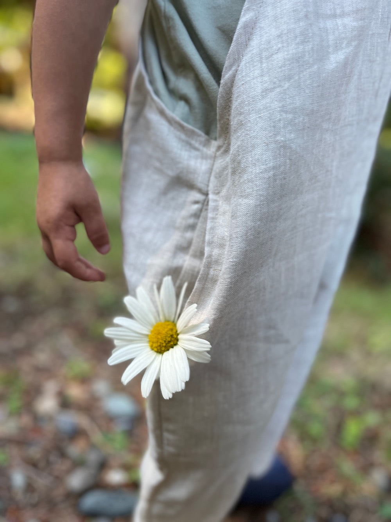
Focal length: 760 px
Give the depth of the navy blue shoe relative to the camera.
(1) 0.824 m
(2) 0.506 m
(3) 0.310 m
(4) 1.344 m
1

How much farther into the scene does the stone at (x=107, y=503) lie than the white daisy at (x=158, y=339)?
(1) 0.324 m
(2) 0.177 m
1

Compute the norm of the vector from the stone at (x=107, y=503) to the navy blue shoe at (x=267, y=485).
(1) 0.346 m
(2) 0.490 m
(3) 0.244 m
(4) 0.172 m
4

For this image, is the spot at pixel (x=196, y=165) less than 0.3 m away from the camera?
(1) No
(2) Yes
1

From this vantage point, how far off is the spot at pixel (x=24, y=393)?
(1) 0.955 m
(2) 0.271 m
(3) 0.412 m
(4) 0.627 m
1

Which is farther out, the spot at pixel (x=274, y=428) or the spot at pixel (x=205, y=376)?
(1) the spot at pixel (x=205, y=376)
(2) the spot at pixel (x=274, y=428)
2

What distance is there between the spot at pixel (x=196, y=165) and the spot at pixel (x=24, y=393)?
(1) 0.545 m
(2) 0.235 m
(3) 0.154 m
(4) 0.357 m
1

